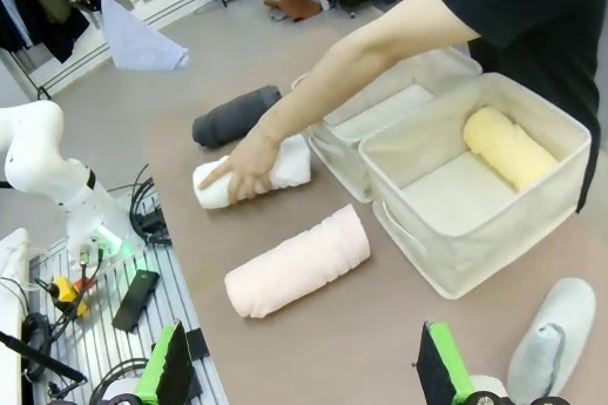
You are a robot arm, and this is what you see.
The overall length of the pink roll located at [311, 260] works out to 21.0 cm.
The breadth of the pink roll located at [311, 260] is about 8.1 cm.
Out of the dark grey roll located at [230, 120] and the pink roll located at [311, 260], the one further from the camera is the dark grey roll.
